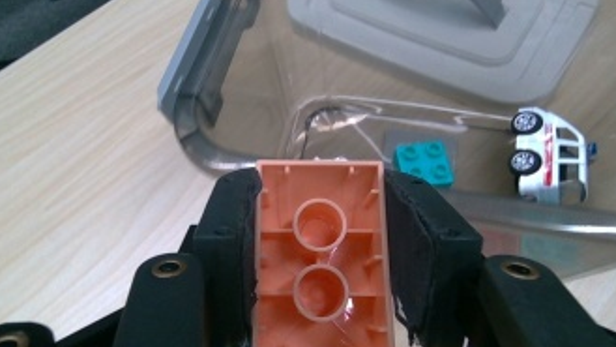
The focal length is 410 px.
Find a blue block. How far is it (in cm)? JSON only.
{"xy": [420, 160], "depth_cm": 27.3}
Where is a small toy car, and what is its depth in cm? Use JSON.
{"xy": [547, 164], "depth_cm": 23.6}
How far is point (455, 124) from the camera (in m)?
0.307
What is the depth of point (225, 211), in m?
0.083
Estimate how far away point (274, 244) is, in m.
0.096
